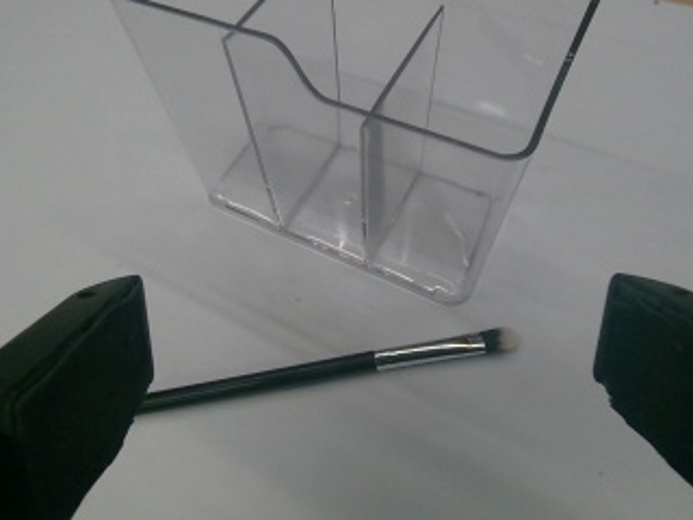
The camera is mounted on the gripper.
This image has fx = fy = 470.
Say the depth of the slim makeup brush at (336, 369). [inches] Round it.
7 inches
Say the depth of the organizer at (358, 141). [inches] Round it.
5 inches
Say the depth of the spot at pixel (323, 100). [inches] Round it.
5 inches
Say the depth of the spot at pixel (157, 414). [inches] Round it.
7 inches
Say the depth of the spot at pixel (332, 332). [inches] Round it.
7 inches
